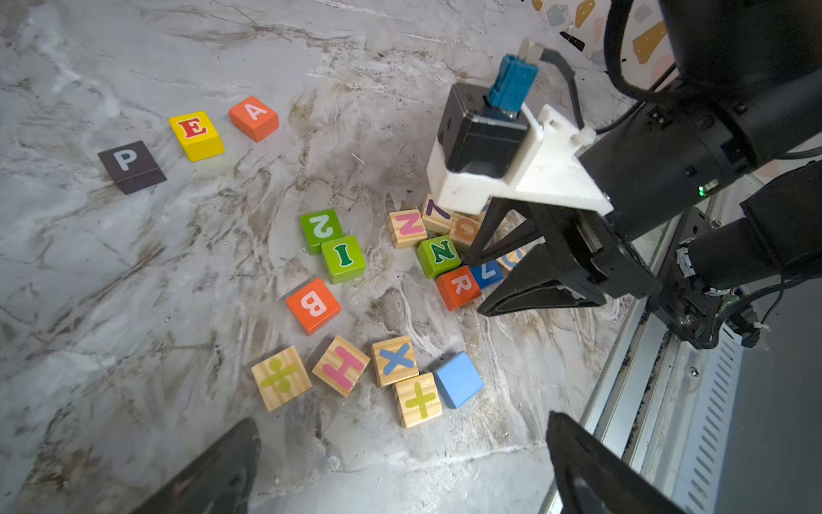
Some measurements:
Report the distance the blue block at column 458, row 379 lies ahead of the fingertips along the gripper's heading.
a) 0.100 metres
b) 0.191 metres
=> a
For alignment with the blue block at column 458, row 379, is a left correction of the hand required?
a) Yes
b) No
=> b
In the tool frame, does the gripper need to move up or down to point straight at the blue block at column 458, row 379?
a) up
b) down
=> b
